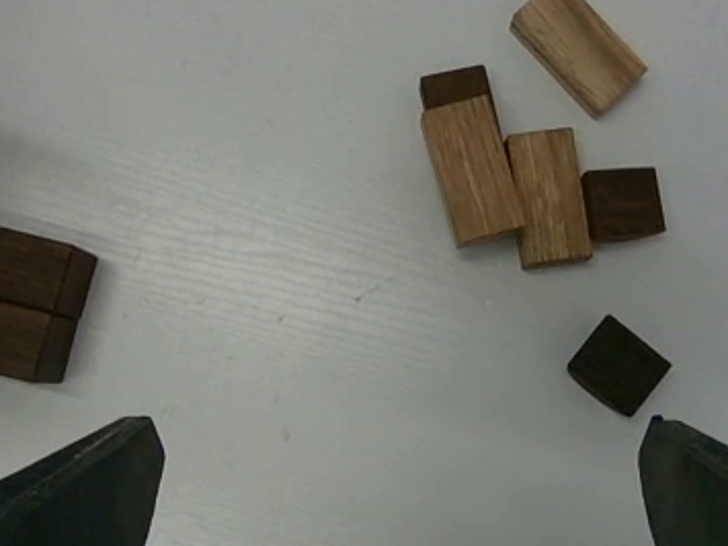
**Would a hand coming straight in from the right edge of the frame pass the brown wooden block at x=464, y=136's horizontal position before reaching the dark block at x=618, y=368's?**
no

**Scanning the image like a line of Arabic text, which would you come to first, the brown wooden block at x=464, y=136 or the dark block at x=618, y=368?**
the dark block

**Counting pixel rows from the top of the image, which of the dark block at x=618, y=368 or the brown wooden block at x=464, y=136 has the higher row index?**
the dark block

